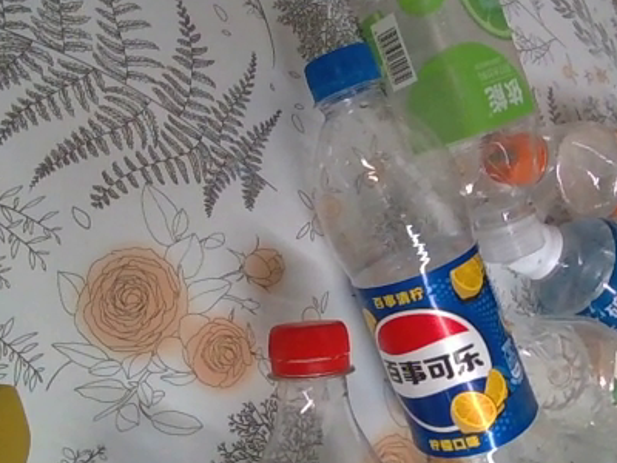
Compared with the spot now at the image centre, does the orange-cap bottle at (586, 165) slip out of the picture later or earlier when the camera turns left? earlier
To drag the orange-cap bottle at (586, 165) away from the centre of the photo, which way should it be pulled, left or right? right
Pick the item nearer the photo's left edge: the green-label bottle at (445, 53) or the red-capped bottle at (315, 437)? the red-capped bottle
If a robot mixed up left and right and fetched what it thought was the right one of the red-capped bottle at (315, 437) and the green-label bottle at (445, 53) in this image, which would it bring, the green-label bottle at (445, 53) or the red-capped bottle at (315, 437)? the red-capped bottle
